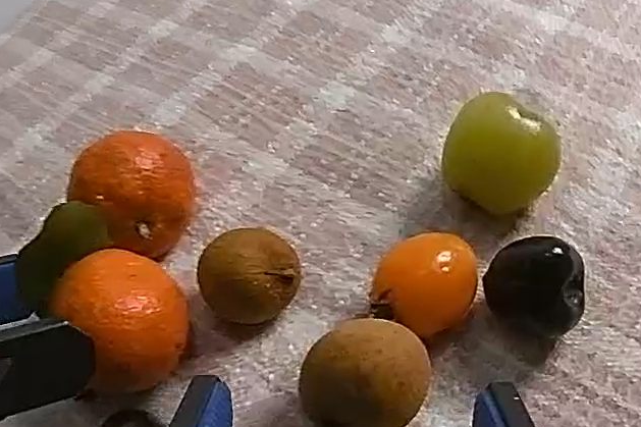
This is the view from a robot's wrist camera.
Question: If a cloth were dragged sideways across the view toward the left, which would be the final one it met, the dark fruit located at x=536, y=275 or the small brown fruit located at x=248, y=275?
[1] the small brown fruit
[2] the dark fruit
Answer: [1]

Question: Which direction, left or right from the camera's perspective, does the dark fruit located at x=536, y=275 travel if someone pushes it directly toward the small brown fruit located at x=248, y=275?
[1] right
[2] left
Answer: [2]

